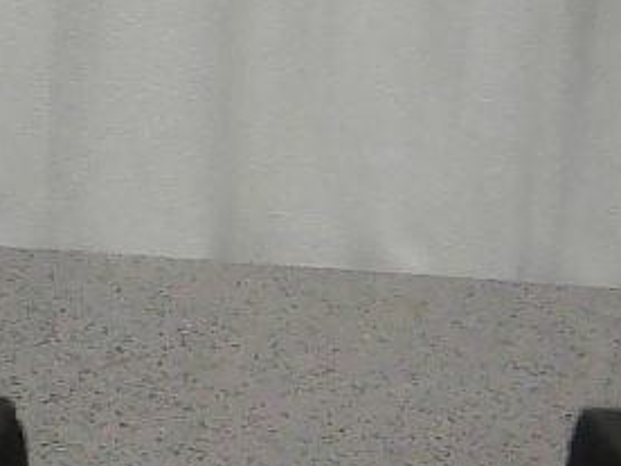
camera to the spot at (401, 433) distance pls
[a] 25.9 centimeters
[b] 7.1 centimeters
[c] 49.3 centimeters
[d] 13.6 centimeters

[c]

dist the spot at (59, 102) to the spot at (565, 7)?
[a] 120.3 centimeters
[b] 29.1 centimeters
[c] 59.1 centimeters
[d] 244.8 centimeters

[b]

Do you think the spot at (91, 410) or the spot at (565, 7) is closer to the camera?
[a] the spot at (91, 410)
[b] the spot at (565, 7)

[a]

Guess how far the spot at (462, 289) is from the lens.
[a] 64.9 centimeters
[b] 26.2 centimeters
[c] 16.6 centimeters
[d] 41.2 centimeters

[a]

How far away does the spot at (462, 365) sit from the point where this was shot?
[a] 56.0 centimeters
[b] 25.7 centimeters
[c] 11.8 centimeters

[a]

